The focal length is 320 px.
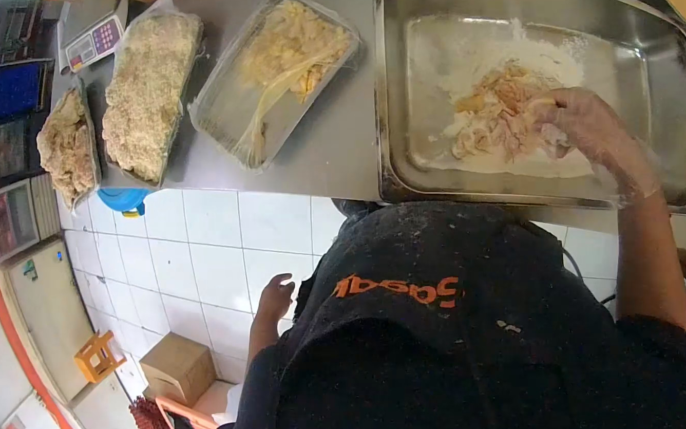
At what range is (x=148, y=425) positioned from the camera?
1.651 m

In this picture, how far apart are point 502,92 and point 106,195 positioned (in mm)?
1258

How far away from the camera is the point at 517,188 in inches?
18.66

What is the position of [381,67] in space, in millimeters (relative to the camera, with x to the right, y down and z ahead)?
(42, -184, 364)

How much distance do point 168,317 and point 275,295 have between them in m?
1.931

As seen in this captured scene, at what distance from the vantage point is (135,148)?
1.977ft

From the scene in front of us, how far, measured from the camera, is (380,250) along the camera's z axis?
0.304 meters

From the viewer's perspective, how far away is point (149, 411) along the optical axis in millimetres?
1705

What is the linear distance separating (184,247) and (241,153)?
1.512 m

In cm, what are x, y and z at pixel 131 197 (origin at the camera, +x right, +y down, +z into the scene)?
(-71.7, -8.0, 89.6)

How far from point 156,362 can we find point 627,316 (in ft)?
7.427

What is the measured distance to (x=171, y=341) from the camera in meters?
1.743

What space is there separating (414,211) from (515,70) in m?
0.301

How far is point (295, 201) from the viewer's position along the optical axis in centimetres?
146.2

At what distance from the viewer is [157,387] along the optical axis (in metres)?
1.690

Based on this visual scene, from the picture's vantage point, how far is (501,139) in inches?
17.11

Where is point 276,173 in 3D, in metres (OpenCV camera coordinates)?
(-0.128, -0.080, 0.595)
